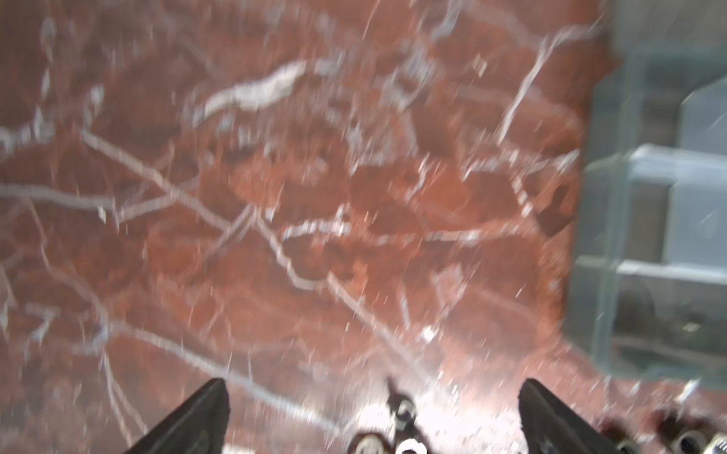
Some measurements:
Query: I'd like the distance from the camera to the spot at [462, 69]. Give it in inches. No need to be exact. Return JSON.
Result: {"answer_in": 9}
Query: Can you measure the spot at [250, 130] to the spot at [504, 361] (inches)? No need to be exact. Return JSON.
Result: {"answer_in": 11}
Query: What's the spatial distance between the spot at [516, 128] and the spot at [530, 5] (inches)? No need to be exact. Return JSON.
Result: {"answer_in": 4}
Query: Tell me the distance from the viewpoint to the spot at [250, 130]. Give it in inches. No need to be exact. Return JSON.
Result: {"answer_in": 9}
Query: Let me know the depth of the spot at [227, 294]. Give it in inches. No need to be exact. Return JSON.
Result: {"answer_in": 9}
Query: Between the spot at [462, 69] and the spot at [246, 129], what's the distance (inches)? No need to be exact. Return JSON.
Result: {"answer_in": 7}
Query: From the camera, how far is the spot at [504, 361] (inches)? No need to be exact. Return JSON.
Result: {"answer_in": 9}
Query: The spot at [516, 128] — depth (inches)? No need to be exact. Return JSON.
Result: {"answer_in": 9}
